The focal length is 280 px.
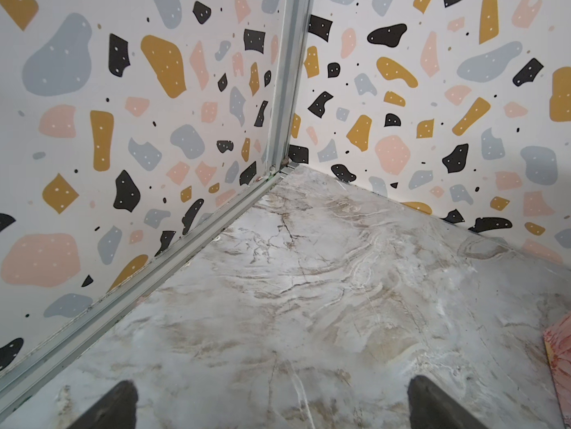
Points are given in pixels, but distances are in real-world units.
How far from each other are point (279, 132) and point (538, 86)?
0.364m

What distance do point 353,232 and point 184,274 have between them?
22.9cm

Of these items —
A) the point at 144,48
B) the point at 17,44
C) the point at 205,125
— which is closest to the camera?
the point at 17,44

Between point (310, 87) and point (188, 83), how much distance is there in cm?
24.5

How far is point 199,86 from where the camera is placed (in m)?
0.336

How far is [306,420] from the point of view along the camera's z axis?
0.637 ft

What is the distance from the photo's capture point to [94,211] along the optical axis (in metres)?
0.260

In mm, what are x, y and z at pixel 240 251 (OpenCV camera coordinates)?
(-54, 43, 321)

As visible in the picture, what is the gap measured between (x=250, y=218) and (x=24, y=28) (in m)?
0.259

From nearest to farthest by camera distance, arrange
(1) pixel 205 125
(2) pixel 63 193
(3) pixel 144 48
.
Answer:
(2) pixel 63 193, (3) pixel 144 48, (1) pixel 205 125

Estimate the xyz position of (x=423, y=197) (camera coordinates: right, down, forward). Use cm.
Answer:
(23.8, -2.5, 49.3)

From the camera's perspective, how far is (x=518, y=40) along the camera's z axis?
37.0cm

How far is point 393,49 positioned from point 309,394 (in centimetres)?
43.8

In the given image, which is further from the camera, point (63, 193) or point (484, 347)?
point (484, 347)

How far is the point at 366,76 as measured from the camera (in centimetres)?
45.6

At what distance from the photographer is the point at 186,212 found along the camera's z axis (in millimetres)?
387

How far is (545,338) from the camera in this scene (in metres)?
0.290

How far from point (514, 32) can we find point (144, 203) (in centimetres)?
48.5

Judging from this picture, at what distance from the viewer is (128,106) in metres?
0.262

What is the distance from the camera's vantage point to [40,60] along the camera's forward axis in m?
0.194

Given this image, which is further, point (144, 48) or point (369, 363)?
point (144, 48)

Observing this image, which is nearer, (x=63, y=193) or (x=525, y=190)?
(x=63, y=193)

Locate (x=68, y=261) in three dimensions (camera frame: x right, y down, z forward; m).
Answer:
(-0.209, 0.042, 0.249)
